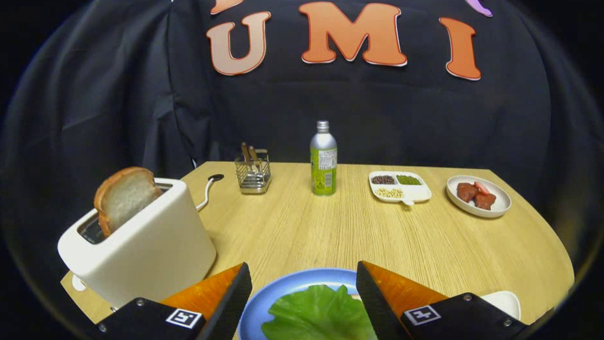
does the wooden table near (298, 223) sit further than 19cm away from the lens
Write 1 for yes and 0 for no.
1
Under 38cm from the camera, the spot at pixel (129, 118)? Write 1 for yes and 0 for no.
0
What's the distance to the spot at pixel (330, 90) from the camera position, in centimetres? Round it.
About 71cm from the camera.
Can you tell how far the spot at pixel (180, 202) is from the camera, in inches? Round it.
About 9in.
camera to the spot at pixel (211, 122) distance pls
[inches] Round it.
Maybe 37in.
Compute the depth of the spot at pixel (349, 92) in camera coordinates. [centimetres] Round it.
69cm.
